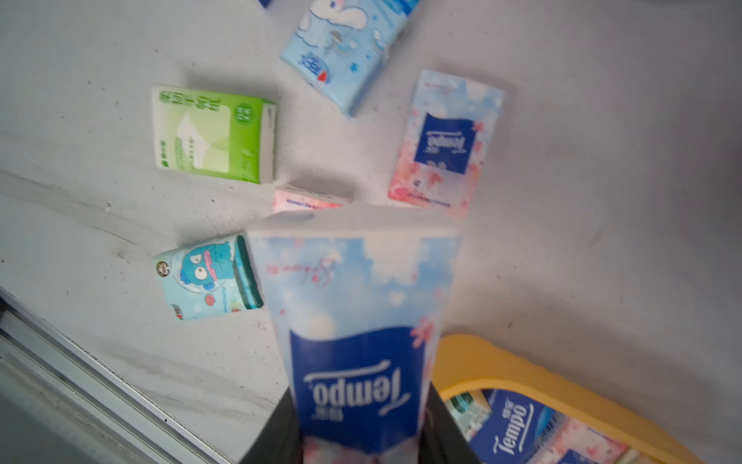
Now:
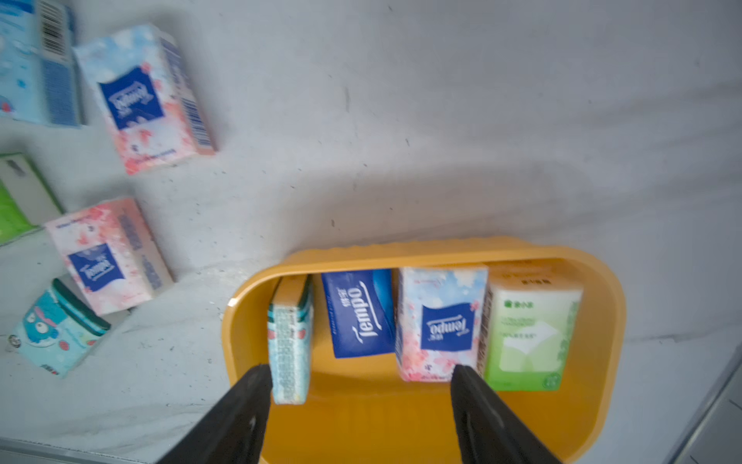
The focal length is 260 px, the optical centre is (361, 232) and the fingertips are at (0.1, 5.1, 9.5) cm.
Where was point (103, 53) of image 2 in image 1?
[450, 92]
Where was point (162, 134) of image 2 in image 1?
[450, 186]
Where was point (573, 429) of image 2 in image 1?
out of view
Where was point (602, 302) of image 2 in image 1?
out of view
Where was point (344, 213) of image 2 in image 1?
[526, 323]
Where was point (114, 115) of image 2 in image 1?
[420, 147]
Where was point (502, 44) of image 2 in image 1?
out of view
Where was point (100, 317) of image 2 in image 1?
[259, 293]
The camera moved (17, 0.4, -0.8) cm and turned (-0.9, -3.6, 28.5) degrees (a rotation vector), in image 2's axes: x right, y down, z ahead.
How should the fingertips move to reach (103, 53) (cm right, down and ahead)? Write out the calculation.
Same point in image 1: (450, 92)
Lens distortion: small
Without the rotation = (450, 92) rotated by (0.9, 3.6, -28.5) degrees = (388, 54)
Parallax in x = 388 - 103 = 285 px
Pixels from centre = 388 - 361 = 27 px
Depth = (focal length * move right - pixels from centre * move ahead) / parallax = (260 * 17 - 27 * (-0.8)) / 285 = (4420 - (-21.6)) / 285 = 4441.6 / 285 = 15.6 cm
Right of the camera: about -15.5 cm
Down from the camera: about -10.0 cm
Offset = (right, down, depth) - fingertips = (-15.5, -10.0, 15.6) - (0.1, 5.1, 9.5) = (-15.6, -15.1, 6.1) cm
Between the fingers? no
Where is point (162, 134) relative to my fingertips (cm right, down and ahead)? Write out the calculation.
Same point in image 1: (450, 186)
Lens distortion: small
Without the rotation = (450, 186) rotated by (0.9, 3.6, -28.5) degrees = (433, 139)
Parallax in x = 433 - 162 = 271 px
Pixels from centre = 433 - 361 = 72 px
Depth = (focal length * move right - pixels from centre * move ahead) / parallax = (260 * 17 - 72 * (-0.8)) / 271 = (4420 - (-57.6)) / 271 = 4477.6 / 271 = 16.5 cm
Right of the camera: about -12.6 cm
Down from the camera: about -5.8 cm
Offset = (right, down, depth) - fingertips = (-12.6, -5.8, 16.5) - (0.1, 5.1, 9.5) = (-12.7, -10.9, 7.0) cm
Between the fingers? no
